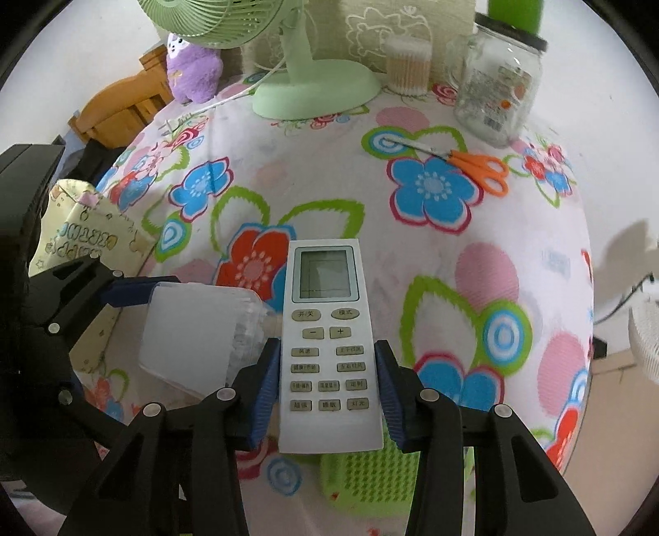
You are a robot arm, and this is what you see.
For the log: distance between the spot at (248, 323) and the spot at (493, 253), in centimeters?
16.8 cm.
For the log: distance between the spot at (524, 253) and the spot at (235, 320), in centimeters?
20.3 cm.
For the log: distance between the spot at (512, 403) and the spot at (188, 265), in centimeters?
26.2 cm.
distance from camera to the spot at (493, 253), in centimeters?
15.7 cm.
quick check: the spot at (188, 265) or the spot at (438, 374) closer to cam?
The spot at (438, 374).
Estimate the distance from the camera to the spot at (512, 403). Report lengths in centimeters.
11.7 cm.
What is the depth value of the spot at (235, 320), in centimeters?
10.9 cm.
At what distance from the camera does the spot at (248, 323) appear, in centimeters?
10.9 cm.
